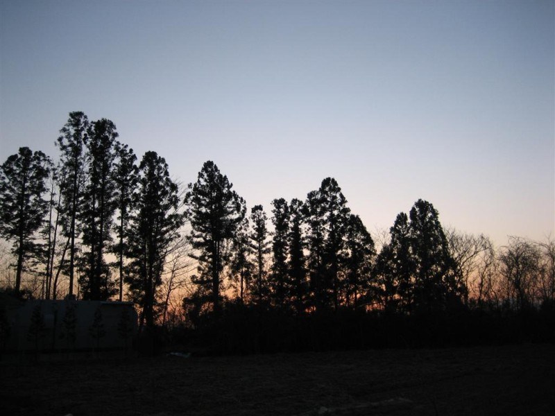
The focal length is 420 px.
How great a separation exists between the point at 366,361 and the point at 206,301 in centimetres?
1656

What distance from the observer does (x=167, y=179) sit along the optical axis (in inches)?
1148

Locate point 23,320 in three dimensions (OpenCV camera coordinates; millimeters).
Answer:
(-12558, 5568, 20703)

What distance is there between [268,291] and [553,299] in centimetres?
2005

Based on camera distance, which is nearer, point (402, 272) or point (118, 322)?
point (118, 322)

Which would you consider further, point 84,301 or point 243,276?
point 243,276

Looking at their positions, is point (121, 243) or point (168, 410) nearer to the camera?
point (168, 410)

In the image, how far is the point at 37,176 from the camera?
2812cm

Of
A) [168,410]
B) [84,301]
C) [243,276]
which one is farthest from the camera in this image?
[243,276]

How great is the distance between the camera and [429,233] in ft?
121

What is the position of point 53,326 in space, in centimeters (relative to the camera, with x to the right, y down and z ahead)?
(-1130, 597, 2117)

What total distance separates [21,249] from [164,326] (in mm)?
10448

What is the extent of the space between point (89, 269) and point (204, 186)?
388 inches

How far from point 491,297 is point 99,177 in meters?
38.3

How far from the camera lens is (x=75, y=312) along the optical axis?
22.1m

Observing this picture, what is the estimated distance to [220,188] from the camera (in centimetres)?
3209

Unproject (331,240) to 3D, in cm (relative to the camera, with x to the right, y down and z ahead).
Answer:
(442, 268, 3403)

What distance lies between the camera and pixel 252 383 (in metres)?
11.7

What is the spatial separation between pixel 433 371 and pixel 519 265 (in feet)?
113

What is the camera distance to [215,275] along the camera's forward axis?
102 ft

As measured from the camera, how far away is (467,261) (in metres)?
40.8

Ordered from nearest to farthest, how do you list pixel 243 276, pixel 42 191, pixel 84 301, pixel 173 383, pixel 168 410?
1. pixel 168 410
2. pixel 173 383
3. pixel 84 301
4. pixel 42 191
5. pixel 243 276

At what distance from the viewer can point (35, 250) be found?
2773 centimetres
